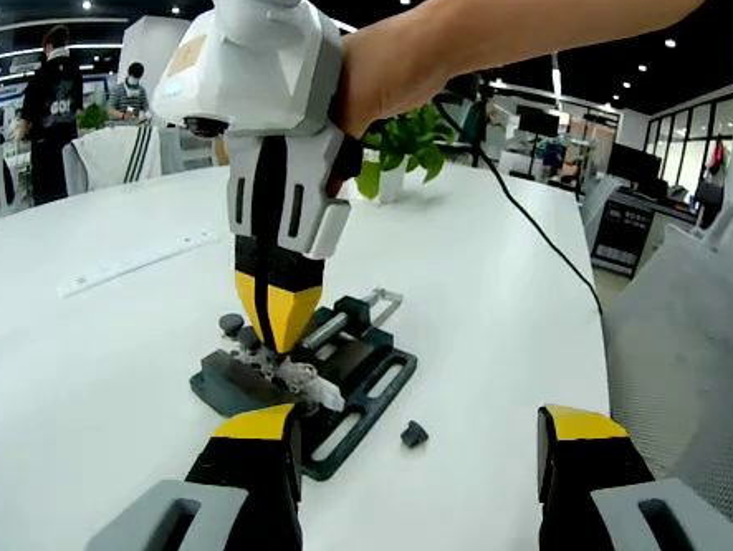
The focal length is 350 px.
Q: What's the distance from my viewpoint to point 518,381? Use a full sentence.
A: The photo places point 518,381 at a depth of 29.0 cm.
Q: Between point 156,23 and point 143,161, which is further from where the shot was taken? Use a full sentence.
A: Comparing point 143,161 with point 156,23, the object at greater depth is point 156,23.
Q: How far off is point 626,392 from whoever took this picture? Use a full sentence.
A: Measured from the camera, point 626,392 is 26.7 cm away.
